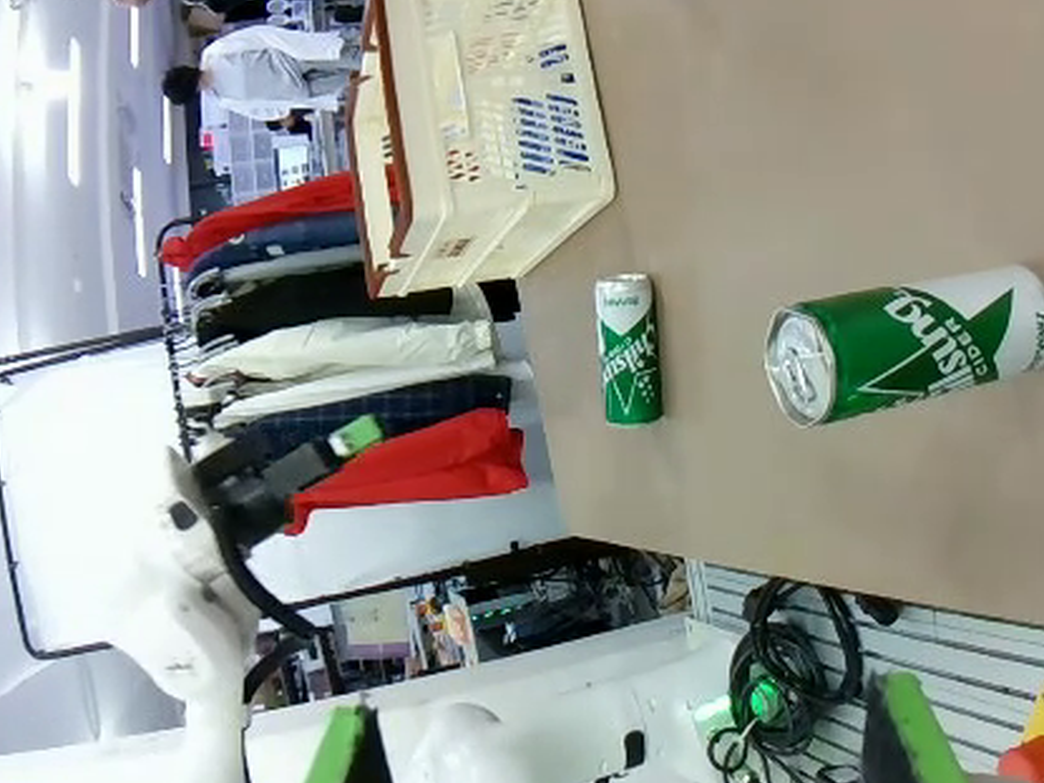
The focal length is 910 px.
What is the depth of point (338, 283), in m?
2.08
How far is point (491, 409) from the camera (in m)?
2.34
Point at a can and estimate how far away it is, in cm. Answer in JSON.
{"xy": [884, 348], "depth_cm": 35.1}
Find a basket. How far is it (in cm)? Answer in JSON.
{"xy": [476, 117], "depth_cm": 79.9}
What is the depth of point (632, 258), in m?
0.84
